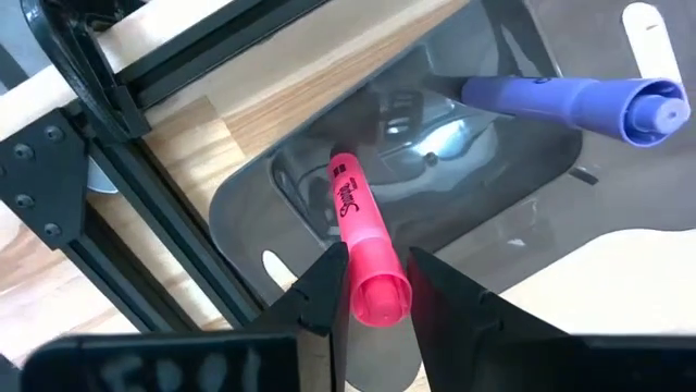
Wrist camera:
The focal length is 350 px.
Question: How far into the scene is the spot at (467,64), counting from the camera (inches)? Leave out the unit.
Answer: 7.9

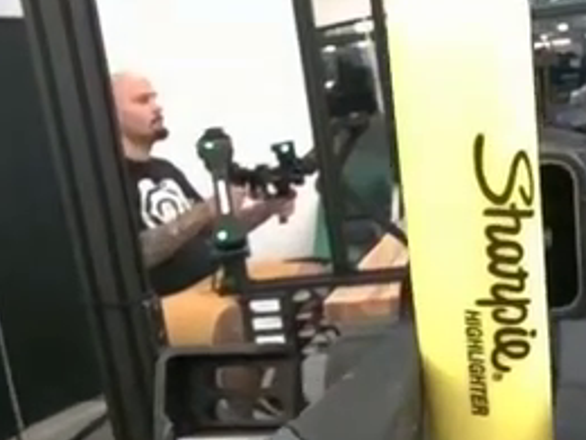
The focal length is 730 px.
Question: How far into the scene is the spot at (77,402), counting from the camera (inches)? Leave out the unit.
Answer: 146.4

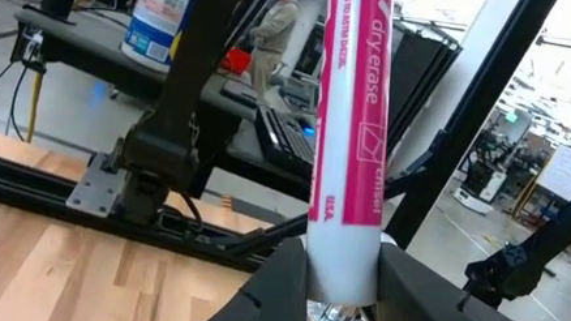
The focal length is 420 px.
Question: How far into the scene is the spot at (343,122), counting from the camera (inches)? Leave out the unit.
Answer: 3.9

